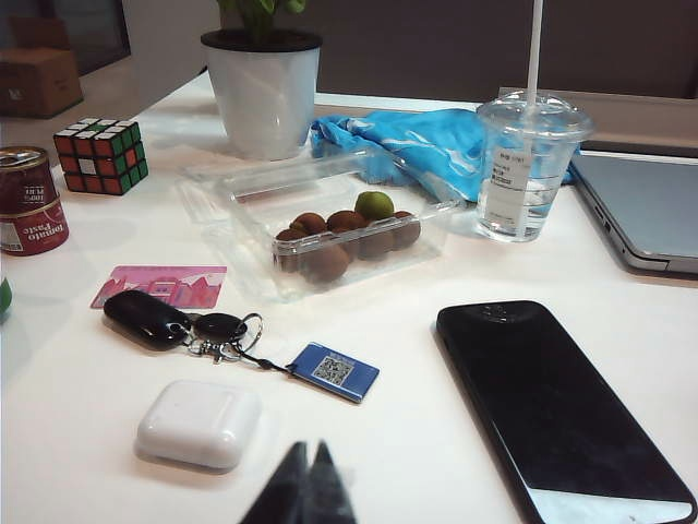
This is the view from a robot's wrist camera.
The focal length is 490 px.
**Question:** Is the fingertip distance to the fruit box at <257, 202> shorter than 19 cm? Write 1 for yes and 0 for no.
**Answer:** 0

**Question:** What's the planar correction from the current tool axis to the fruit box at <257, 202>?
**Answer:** 9.4 cm to the left / 10.5 cm down

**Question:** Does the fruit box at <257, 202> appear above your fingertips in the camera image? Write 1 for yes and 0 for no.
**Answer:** 1

